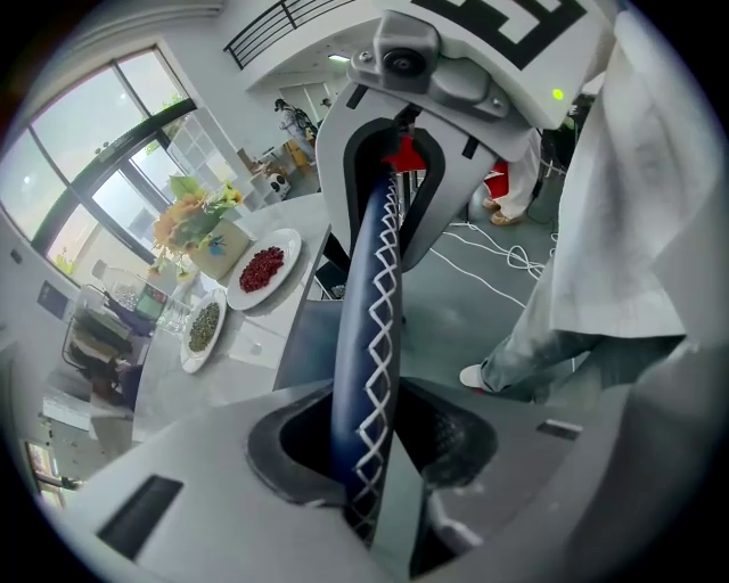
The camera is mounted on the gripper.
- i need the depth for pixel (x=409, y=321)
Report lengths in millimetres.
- Roughly 931 millimetres.
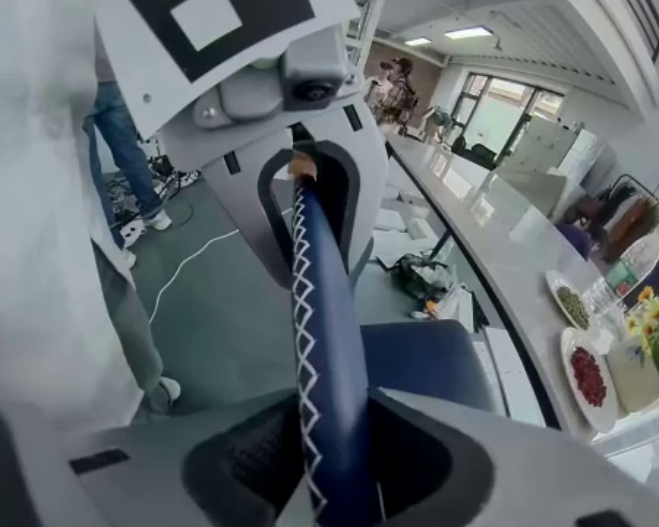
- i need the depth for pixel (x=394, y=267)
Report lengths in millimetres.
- Roughly 1357 millimetres.
